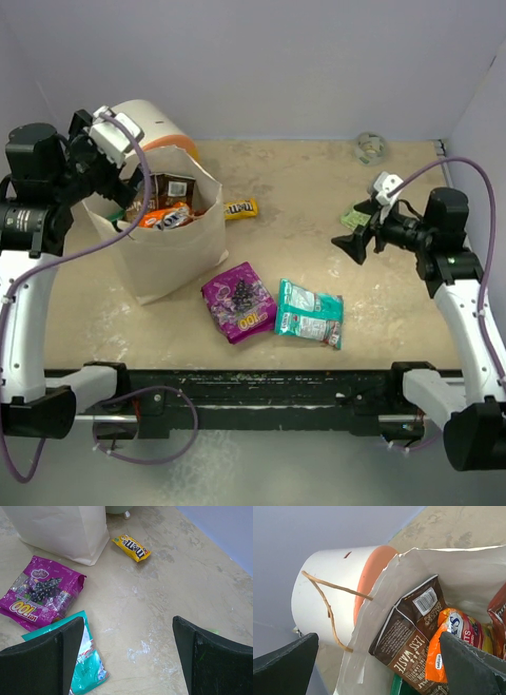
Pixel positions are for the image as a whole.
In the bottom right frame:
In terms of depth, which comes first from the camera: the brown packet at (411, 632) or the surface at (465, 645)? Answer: surface at (465, 645)
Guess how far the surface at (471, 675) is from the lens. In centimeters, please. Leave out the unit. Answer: 9
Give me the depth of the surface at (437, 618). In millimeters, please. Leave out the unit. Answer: 372
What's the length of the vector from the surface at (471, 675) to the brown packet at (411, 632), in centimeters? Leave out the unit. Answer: 24
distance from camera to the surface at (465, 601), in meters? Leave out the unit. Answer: 0.44
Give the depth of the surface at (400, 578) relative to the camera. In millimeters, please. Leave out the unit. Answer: 302
